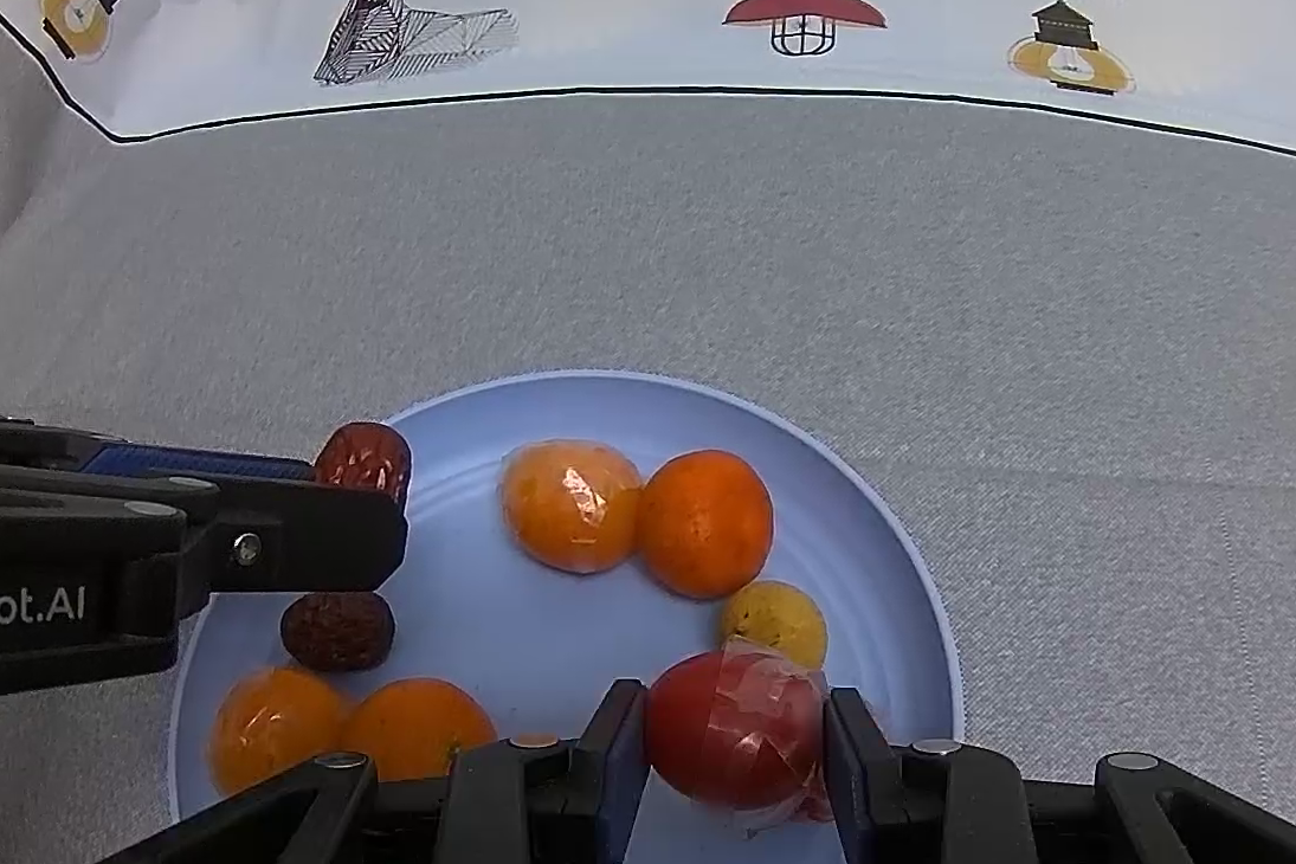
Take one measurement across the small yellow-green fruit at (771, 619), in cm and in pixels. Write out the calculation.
Actual size ≈ 2.5 cm
Opposite edges: (725, 606), (826, 635)
Apparent size = sqrt((826 - 725)^2 + (635 - 606)^2) = 105 px
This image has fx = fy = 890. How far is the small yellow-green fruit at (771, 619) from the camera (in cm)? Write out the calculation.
Distance from the camera = focal length * actual size / apparent size = 890 * 2.5 / 105 = 21.2 cm
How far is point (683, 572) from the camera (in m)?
0.224
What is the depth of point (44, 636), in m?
0.070
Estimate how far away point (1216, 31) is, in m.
0.390
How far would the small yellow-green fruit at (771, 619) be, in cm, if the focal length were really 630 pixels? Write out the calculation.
Distance from the camera = focal length * actual size / apparent size = 630 * 2.5 / 105 = 15.0 cm
